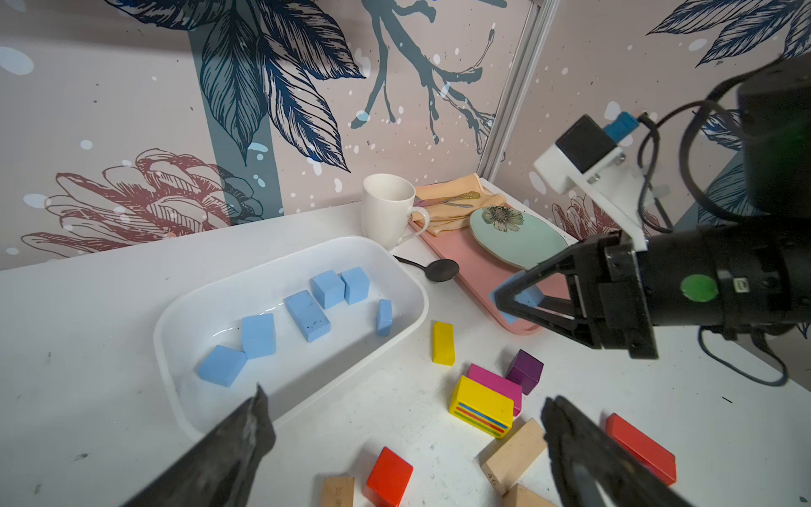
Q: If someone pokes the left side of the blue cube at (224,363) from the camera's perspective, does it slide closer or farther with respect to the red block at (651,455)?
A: closer
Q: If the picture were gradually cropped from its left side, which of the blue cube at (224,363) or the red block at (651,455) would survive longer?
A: the red block
